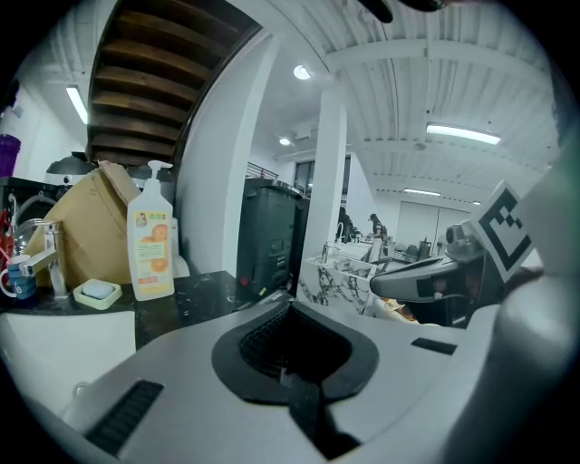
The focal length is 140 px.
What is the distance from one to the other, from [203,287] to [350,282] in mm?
716

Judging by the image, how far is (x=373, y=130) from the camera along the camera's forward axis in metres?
1.838

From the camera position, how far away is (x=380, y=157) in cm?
254.2

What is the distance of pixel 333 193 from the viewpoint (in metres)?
1.178

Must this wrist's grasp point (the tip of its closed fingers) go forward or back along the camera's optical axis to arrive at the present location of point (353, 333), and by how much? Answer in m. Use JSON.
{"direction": "back", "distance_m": 0.051}

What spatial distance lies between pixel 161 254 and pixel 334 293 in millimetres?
838

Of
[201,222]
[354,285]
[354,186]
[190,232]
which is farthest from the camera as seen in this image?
[354,186]

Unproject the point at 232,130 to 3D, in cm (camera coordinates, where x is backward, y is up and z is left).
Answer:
(-66.2, 60.6, 33.4)

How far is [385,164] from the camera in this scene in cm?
275.9

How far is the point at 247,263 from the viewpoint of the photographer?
0.938m

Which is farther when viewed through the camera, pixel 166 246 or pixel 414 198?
pixel 414 198

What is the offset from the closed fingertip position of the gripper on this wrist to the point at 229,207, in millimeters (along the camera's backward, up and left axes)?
(-568, 183, 319)

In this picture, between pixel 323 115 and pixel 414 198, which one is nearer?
pixel 323 115

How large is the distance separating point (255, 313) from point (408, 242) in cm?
542.6

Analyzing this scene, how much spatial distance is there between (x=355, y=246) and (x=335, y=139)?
157.2 centimetres

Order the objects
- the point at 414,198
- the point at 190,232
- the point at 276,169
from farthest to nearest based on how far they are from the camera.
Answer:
the point at 276,169, the point at 414,198, the point at 190,232

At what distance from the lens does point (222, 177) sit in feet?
2.267

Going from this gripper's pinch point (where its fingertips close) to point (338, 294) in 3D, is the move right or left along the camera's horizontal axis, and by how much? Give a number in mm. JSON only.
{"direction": "right", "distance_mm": 289}

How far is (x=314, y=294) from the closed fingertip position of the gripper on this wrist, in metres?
0.844

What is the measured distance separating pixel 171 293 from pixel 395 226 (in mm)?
5300

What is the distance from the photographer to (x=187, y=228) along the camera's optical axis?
3.819 ft

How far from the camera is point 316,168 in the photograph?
1.269 metres

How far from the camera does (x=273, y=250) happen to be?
103.6cm

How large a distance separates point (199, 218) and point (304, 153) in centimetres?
523.0

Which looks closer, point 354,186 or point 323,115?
point 323,115

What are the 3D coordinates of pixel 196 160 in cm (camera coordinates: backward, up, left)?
(-108.9, 69.9, 90.1)

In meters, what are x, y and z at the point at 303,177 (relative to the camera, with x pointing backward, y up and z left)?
(-5.808, 2.473, -0.616)
